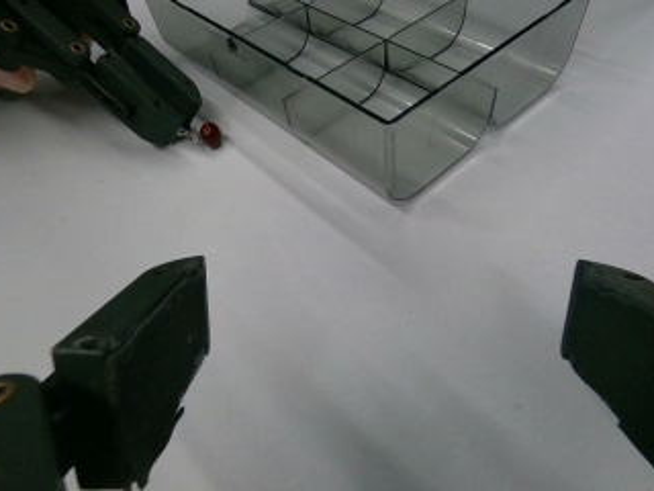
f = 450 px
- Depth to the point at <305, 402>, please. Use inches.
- approx. 5.2 inches
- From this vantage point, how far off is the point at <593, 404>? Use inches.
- approx. 4.8 inches
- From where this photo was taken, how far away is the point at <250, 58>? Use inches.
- approx. 7.2 inches
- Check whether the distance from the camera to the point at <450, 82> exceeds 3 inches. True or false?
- true
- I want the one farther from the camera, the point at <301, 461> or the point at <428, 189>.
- the point at <428, 189>
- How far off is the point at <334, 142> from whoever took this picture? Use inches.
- approx. 6.9 inches
